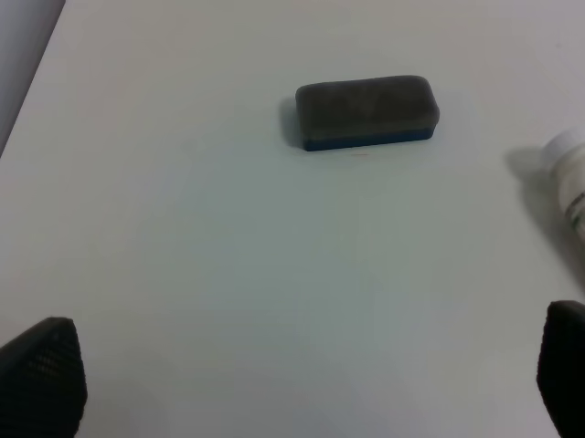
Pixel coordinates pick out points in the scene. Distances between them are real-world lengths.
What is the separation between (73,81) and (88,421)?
305 mm

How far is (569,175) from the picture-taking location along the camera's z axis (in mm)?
407

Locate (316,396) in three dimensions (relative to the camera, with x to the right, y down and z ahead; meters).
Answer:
(0.013, 0.111, 0.353)

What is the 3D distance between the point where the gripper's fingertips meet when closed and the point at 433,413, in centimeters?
25.8

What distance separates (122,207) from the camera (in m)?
0.432

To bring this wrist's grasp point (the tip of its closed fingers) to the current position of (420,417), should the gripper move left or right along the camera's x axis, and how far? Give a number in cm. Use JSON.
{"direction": "right", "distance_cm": 7.4}

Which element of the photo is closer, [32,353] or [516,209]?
[32,353]

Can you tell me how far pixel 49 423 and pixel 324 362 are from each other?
0.273 m

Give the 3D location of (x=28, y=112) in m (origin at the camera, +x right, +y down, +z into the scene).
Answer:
(-0.230, -0.093, 0.486)

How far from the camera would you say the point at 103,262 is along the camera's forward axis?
0.406 meters

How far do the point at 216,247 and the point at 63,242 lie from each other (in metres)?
0.113

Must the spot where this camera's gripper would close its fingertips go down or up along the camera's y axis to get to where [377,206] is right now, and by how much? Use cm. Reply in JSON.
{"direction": "up", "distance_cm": 3.8}

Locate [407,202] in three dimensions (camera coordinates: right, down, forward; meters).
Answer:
(0.087, -0.014, 0.433)

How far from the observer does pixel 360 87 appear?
46.7 centimetres

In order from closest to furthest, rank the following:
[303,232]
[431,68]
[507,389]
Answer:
1. [507,389]
2. [303,232]
3. [431,68]

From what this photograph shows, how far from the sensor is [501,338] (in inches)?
14.69

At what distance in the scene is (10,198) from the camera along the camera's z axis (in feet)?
1.433

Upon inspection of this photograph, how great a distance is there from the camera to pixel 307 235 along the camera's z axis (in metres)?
0.417

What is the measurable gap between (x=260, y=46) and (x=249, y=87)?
53 millimetres

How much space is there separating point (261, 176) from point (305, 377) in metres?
0.166

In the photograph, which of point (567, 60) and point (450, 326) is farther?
point (567, 60)

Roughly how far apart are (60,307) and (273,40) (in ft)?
1.014

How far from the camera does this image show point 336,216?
42.6 centimetres

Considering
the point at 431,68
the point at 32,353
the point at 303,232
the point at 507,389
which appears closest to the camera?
the point at 32,353

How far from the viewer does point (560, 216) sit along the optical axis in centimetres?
42.5

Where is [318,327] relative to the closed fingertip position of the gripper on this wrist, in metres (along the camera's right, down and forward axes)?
(0.012, 0.045, 0.258)

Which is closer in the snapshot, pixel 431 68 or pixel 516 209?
pixel 516 209
